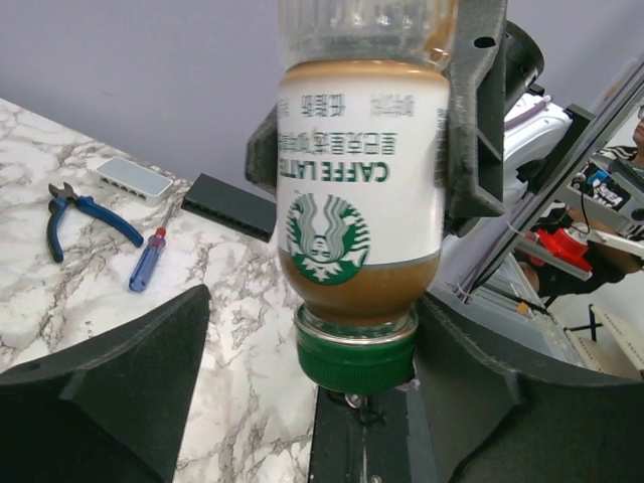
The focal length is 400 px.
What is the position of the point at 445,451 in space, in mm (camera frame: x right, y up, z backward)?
(32, -54, -103)

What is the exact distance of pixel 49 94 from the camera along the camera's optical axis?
0.71 metres

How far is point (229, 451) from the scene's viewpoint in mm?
386

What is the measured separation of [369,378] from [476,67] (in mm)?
108

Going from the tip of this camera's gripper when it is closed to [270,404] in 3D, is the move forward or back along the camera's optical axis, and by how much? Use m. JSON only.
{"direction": "forward", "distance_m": 0.297}

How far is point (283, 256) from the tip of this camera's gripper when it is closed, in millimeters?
37

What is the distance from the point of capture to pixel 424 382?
12.3 cm

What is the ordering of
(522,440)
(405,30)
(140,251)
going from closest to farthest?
(522,440) → (405,30) → (140,251)

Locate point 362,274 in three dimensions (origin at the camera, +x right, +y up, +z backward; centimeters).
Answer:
(1.0, -0.7, -10.3)

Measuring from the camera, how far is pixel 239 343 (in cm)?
49.4

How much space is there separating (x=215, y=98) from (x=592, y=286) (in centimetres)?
140.3

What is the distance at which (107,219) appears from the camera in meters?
0.55

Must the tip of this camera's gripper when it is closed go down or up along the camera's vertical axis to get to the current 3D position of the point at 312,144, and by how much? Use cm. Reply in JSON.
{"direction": "up", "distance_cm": 4.4}

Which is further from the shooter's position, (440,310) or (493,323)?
(493,323)

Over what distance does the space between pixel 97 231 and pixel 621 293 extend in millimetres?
2501

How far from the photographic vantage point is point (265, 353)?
1.635ft

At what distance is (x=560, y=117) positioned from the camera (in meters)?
0.42

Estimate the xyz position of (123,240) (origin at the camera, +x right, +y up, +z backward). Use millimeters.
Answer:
(-279, 7, -541)

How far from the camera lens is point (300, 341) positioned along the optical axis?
128 millimetres

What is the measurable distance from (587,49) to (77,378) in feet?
2.52

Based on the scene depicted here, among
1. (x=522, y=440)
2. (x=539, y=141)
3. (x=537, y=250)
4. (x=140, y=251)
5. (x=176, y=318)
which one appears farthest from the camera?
(x=537, y=250)

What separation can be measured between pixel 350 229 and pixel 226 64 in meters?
0.66

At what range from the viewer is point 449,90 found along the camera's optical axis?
10.7 cm

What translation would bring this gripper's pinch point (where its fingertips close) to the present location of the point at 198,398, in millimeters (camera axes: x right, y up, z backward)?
(-127, -142, -264)

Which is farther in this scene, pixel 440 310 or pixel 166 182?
pixel 166 182

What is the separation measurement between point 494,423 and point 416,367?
0.200ft
